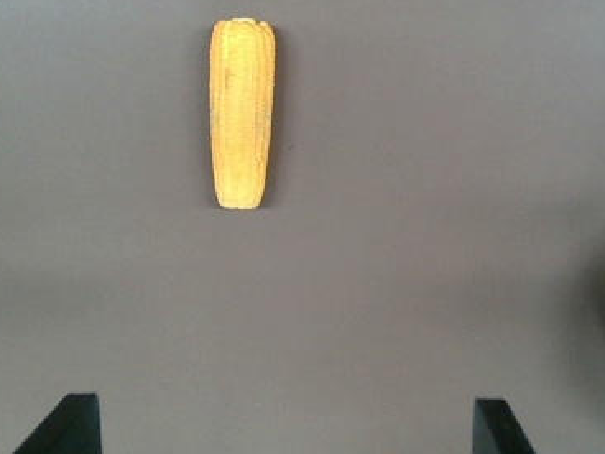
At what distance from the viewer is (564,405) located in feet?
1.996

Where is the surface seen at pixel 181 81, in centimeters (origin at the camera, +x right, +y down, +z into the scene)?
(-10.3, -12.5, 54.1)

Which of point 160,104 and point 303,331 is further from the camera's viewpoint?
point 303,331

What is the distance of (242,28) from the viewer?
487 mm

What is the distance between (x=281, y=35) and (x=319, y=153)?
10.6cm

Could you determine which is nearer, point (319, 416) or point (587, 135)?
point (587, 135)

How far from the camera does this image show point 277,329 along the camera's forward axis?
1.967ft

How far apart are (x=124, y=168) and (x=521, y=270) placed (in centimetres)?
36.8

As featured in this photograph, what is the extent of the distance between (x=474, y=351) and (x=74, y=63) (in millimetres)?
440

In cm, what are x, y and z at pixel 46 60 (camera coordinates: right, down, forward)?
(-21.7, -14.2, 54.1)

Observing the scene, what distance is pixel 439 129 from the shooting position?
542 millimetres

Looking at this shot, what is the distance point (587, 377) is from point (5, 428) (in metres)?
0.560

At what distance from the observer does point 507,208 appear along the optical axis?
0.558 m

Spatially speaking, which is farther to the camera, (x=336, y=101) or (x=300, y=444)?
(x=300, y=444)

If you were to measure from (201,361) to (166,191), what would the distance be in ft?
0.538

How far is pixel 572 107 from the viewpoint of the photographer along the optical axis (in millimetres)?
532

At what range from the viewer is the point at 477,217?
56.2 centimetres

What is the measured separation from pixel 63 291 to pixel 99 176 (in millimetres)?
115

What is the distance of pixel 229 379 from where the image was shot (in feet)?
2.018

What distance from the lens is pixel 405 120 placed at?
0.542 m

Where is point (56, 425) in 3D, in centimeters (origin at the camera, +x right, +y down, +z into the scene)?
(-5.1, 4.1, 13.8)

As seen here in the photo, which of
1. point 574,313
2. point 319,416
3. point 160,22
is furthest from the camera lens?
point 319,416

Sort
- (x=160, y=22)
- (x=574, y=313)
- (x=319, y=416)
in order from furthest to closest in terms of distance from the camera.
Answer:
(x=319, y=416) → (x=574, y=313) → (x=160, y=22)
